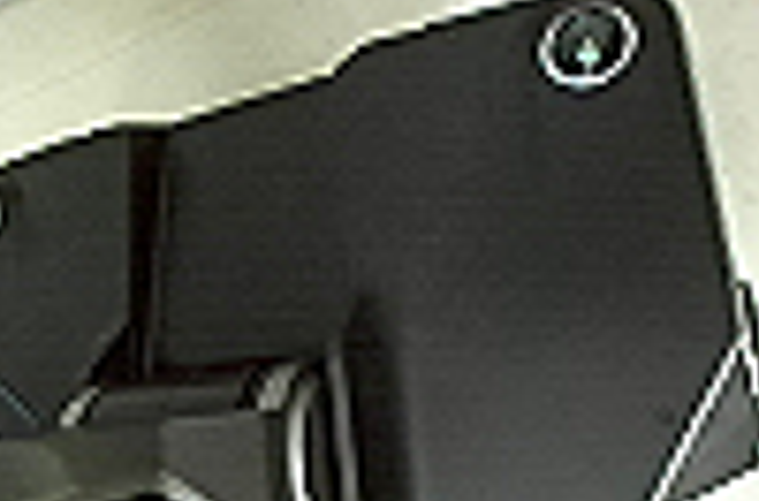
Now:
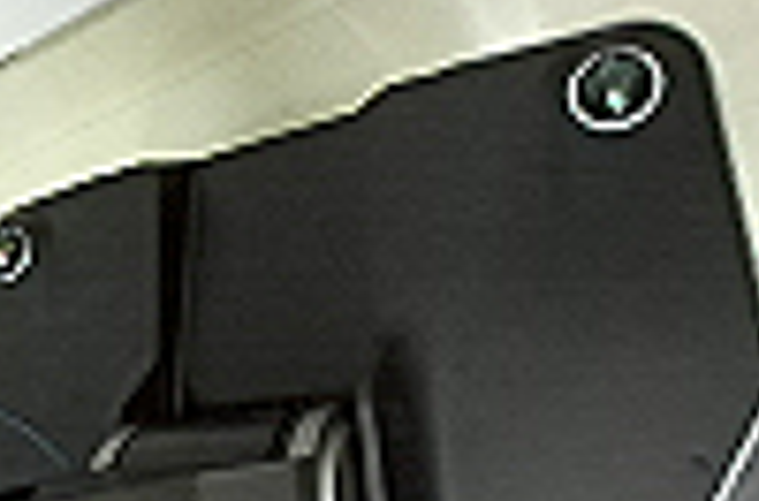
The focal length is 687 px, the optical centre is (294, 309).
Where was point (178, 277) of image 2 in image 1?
[150, 239]
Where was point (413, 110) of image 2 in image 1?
[388, 70]
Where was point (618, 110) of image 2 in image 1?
[589, 64]
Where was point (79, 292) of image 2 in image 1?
[49, 254]
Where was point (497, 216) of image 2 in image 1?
[469, 173]
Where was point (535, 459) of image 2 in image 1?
[503, 415]
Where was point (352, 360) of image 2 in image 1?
[324, 320]
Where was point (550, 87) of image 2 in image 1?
[524, 43]
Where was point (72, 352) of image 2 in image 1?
[41, 315]
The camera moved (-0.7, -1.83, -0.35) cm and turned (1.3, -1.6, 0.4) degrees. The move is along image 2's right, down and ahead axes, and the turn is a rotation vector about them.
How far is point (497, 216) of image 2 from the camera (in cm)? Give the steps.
Match in image 1: (469, 173)
Lens distortion: small
Without the rotation = (469, 173) rotated by (-1.3, 1.6, -0.4) degrees = (488, 187)
Shift in y = 187 - 216 = -29 px
Pixels from centre = 187 - 309 = -122 px
Depth = (focal length × move down - pixels from centre × move ahead) / shift = (687 × (-1.83) - (-122) × (-0.35)) / (-29) = (-1257.21 - 42.7) / (-29) = -1299.91 / (-29) = 44.8 cm
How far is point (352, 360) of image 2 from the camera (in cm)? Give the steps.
Match in image 1: (324, 320)
Lens distortion: small
Without the rotation = (324, 320) rotated by (-1.3, 1.6, -0.4) degrees = (343, 335)
Shift in y = 335 - 360 = -25 px
Pixels from centre = 335 - 309 = 26 px
Depth = (focal length × move down - pixels from centre × move ahead) / shift = (687 × (-1.83) - 26 × (-0.35)) / (-25) = (-1257.21 - (-9.1)) / (-25) = -1248.11 / (-25) = 49.9 cm
